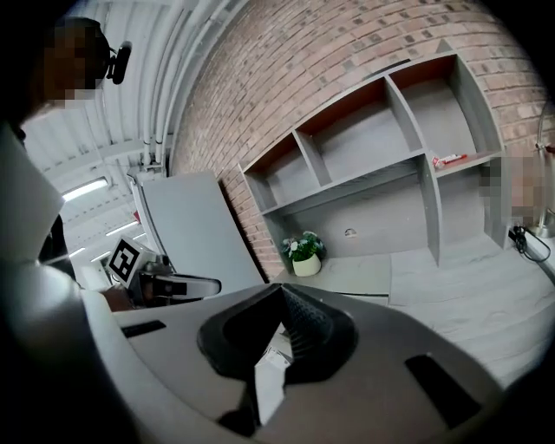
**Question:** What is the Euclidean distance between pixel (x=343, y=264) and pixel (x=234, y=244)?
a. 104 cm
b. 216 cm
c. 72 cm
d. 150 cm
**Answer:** c

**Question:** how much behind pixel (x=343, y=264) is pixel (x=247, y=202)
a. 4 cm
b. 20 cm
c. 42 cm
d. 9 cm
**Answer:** c

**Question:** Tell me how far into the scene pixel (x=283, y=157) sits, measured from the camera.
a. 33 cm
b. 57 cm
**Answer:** b

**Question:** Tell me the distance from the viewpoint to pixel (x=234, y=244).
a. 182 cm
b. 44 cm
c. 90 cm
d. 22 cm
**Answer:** c

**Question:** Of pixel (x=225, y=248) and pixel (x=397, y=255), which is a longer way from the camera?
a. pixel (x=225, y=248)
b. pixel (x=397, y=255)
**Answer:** a

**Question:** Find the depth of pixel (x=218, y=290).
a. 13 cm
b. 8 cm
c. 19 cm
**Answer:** c

